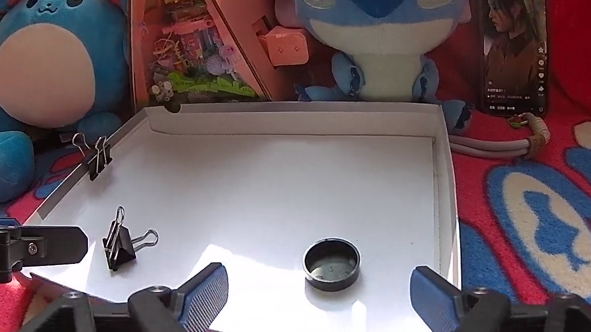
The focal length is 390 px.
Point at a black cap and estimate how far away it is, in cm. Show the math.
Pixel: (331, 264)
Edge pixels: (303, 265), (359, 265)
Apparent span = 359 - 303 = 56 px
True span ≈ 3.3 cm
Depth = focal length * true span / apparent span = 390 * 3.3 / 56 = 23.0 cm
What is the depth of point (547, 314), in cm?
7.7
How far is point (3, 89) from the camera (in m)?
0.320
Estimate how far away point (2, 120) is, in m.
0.347
